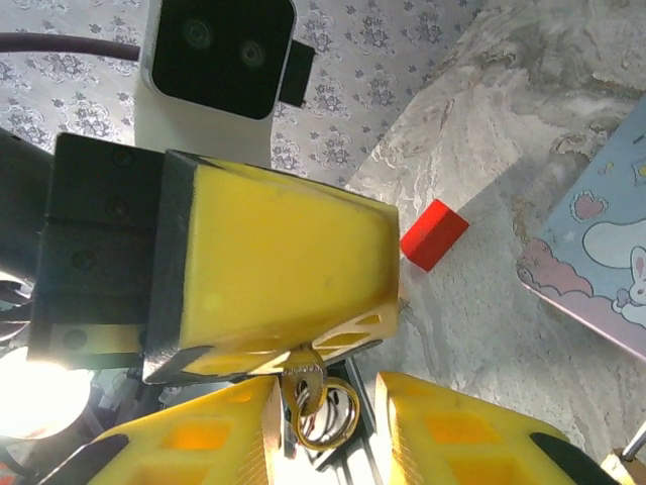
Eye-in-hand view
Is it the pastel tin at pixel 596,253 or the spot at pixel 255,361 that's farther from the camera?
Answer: The pastel tin at pixel 596,253
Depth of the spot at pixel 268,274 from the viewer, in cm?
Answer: Around 6.6 cm
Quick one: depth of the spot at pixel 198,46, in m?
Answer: Around 0.124 m
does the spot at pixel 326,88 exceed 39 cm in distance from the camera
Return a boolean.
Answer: True
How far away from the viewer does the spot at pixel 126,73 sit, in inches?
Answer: Around 21.4 in
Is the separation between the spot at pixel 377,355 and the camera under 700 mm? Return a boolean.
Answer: True
